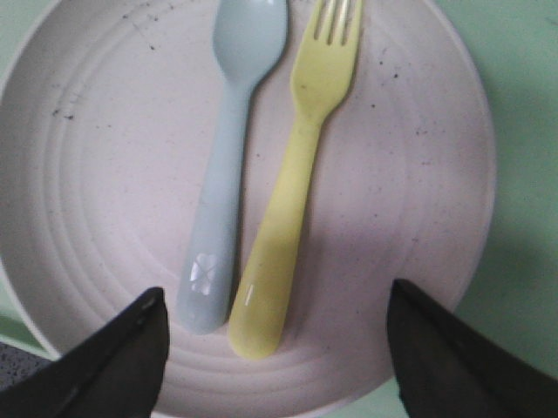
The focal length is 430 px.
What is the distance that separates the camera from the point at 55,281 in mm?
173

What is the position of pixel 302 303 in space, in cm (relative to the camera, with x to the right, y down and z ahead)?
(1.1, 4.4, 17.9)

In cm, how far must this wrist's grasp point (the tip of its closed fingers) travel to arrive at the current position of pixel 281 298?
5.6

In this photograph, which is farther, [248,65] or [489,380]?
[248,65]

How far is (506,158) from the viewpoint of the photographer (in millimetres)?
183

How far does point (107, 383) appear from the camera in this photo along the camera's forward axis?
0.250ft

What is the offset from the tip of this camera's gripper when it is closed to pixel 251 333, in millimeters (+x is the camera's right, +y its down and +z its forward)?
(-13, 22, 56)

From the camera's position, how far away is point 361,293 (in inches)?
6.94

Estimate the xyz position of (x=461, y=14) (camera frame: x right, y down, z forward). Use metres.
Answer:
(0.081, -0.081, 0.190)

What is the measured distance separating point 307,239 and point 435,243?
0.167ft

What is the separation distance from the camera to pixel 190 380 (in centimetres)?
16.8

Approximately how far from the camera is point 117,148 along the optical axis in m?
0.19

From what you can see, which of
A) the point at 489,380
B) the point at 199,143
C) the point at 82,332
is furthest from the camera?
the point at 199,143

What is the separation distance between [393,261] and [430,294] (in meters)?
0.02

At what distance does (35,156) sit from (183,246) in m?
0.07

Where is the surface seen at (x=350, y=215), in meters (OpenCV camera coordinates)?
(0.031, 0.007, 0.182)

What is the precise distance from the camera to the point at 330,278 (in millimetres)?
180

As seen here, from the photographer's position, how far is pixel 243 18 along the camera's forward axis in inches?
7.21

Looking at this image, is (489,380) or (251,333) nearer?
(489,380)

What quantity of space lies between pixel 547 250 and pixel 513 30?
9.5 cm

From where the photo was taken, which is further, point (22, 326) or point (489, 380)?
point (22, 326)

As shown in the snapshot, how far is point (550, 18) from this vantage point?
0.19m

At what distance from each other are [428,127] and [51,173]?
159 mm

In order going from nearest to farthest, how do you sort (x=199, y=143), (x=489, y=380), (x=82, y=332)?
(x=489, y=380)
(x=82, y=332)
(x=199, y=143)

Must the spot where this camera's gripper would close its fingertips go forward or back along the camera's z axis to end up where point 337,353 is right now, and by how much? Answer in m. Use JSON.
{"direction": "forward", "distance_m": 0.052}

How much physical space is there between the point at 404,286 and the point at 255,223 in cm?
8.6

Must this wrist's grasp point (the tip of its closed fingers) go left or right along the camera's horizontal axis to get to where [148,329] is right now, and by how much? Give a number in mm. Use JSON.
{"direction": "left", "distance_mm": 31}
